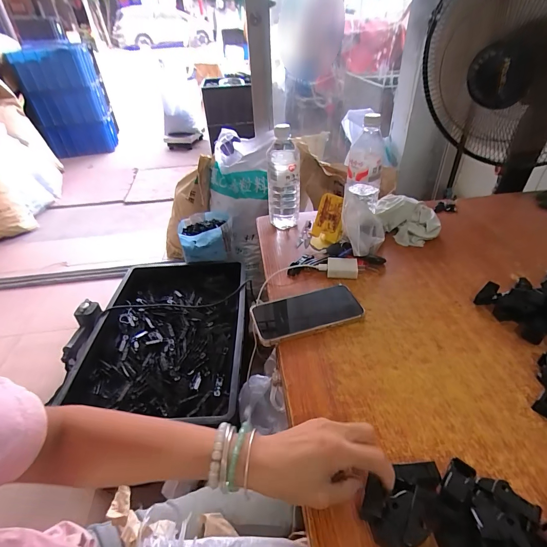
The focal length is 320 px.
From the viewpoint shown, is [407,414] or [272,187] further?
[272,187]

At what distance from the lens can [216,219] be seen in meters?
1.193

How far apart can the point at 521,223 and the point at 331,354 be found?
0.605 metres

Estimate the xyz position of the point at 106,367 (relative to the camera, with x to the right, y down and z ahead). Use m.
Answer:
(-0.443, 0.250, 0.854)

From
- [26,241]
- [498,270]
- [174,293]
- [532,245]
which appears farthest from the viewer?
[26,241]

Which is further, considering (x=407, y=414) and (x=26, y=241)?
(x=26, y=241)

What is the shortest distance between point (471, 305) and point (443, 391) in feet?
0.592

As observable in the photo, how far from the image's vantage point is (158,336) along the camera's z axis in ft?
3.034

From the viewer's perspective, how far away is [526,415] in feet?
1.201

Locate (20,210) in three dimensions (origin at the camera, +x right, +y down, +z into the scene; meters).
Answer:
(-1.576, -0.392, 2.003)

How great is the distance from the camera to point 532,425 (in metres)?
0.356

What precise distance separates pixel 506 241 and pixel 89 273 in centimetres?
174.5

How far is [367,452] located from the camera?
27.4 centimetres

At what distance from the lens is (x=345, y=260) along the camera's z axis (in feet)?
1.930

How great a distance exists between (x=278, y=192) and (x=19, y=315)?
153.5cm

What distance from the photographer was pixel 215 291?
1093 millimetres

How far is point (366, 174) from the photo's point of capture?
635mm

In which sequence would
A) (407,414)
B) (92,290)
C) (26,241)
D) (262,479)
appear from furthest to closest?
(26,241), (92,290), (407,414), (262,479)

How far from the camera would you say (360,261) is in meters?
0.595

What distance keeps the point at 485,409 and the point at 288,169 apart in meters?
0.501

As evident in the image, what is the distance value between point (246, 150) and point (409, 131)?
0.801m

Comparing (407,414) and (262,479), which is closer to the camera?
(262,479)

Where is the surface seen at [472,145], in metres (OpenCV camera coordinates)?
(0.791, -0.509, 1.277)
